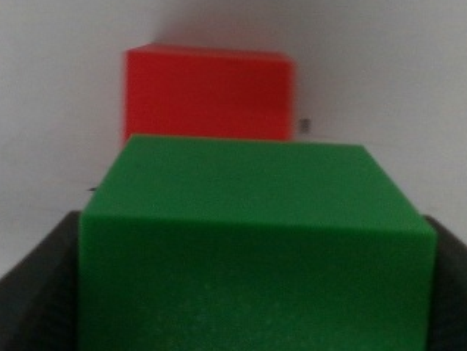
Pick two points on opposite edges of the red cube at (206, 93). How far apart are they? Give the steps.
True span: about 4.9 cm
Edge pixels: (124, 93), (294, 93)
Span in pixels = 294 - 124 = 170 px
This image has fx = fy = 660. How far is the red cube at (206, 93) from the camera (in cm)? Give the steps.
Distance = focal length * true span / span in pixels = 660 * 4.9 / 170 = 19.0 cm
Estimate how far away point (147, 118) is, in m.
0.193
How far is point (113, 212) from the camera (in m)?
0.098
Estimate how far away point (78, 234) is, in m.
0.104
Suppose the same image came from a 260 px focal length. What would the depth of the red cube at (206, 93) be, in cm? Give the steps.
Distance = focal length * true span / span in pixels = 260 * 4.9 / 170 = 7.5 cm
